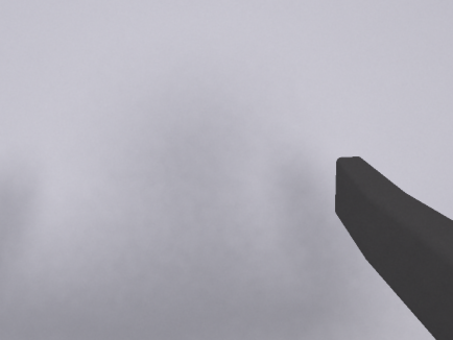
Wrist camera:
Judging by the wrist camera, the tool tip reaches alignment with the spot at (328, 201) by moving down.
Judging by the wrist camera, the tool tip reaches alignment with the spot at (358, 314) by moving down.
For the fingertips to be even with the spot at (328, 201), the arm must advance 81 mm.
